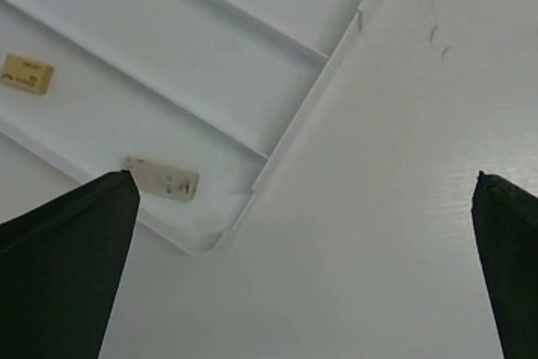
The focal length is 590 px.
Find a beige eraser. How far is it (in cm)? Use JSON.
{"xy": [29, 74], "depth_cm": 44.0}
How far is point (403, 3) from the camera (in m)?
0.448
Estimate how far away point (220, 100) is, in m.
0.437
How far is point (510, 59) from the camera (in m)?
0.436
